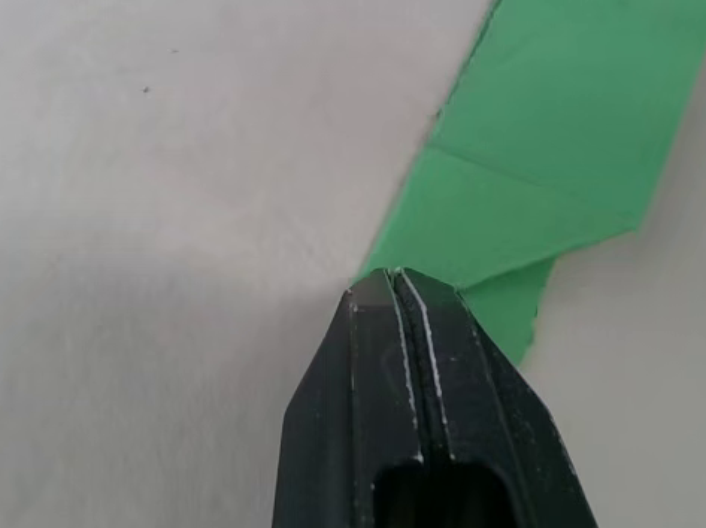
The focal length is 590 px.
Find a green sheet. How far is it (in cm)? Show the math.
Position in the image: (541, 163)
Edge pixels: (461, 71), (661, 170)
Apparent span = √((661 − 461)² + (170 − 71)²) = 223 px
Real span ≈ 4.6 cm
Distance = focal length × real span / apparent span = 590 × 4.6 / 223 = 12.2 cm
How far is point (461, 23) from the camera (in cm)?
13.6
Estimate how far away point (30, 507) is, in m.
0.089
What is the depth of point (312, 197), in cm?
11.5
